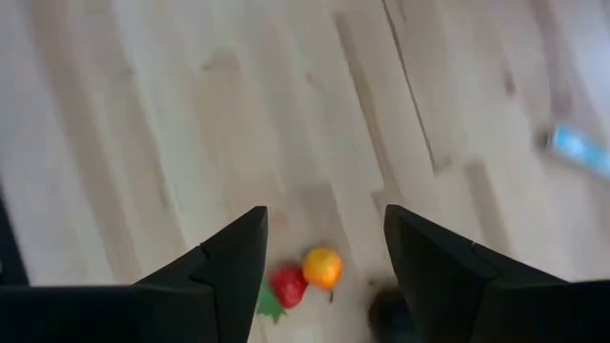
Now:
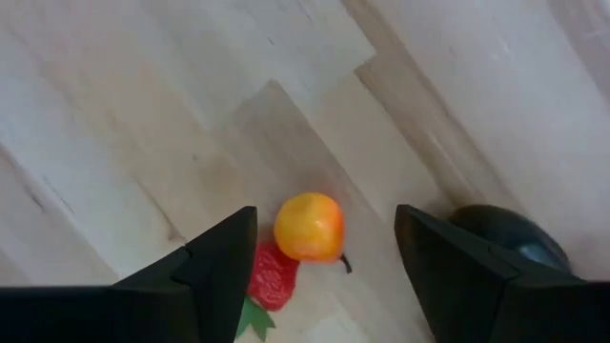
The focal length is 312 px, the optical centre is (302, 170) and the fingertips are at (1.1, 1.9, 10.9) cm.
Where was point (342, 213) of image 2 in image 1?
[342, 267]
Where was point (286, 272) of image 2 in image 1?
[301, 287]
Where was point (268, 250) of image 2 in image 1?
[296, 272]
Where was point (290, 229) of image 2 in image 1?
[313, 266]
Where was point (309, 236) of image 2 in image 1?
[322, 272]
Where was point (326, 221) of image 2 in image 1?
[333, 267]
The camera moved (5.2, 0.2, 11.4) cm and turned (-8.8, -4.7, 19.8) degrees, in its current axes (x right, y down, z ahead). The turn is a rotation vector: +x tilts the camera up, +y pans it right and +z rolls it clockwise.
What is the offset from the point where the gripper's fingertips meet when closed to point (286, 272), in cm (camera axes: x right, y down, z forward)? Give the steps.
In image 1: (301, 287)
Lens distortion: small
With the camera's turn undone = (301, 287) rotated by (8.8, 4.7, -19.8) degrees = (356, 226)
Shift in x = 356 - 286 = 70 px
Pixels from centre = 356 - 302 = 54 px
Depth = (focal length × move right - pixels from centre × move ahead) / shift = (312 × 5.2 - 54 × 11.4) / 70 = (1622.4 - 615.6) / 70 = 1006.8 / 70 = 14.4 cm
Right of the camera = (x - centre x) × depth / focal length = (286 - 302) × 14.4 / 312 = -0.7 cm
Down from the camera = (y - centre y) × depth / focal length = (272 - 170) × 14.4 / 312 = 4.7 cm
From the fingertips = (right, down, depth) - fingertips = (-0.7, 4.7, 14.4) - (1.1, 1.9, 10.9) = (-1.8, 2.8, 3.5) cm
If I closed now, would that point be between the fingertips? no
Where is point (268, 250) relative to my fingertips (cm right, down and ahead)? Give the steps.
In image 1: (296, 272)
Lens distortion: small
With the camera's turn undone = (296, 272) rotated by (8.8, 4.7, -19.8) degrees = (347, 214)
Shift in x = 347 - 268 = 79 px
Pixels from centre = 347 - 302 = 45 px
Depth = (focal length × move right - pixels from centre × move ahead) / shift = (312 × 5.2 - 45 × 11.4) / 79 = (1622.4 - 513) / 79 = 1109.4 / 79 = 14.0 cm
Right of the camera = (x - centre x) × depth / focal length = (268 - 302) × 14.0 / 312 = -1.5 cm
Down from the camera = (y - centre y) × depth / focal length = (250 - 170) × 14.0 / 312 = 3.6 cm
From the fingertips = (right, down, depth) - fingertips = (-1.5, 3.6, 14.0) - (1.1, 1.9, 10.9) = (-2.6, 1.7, 3.1) cm
If I closed now, would that point be between the fingertips? no
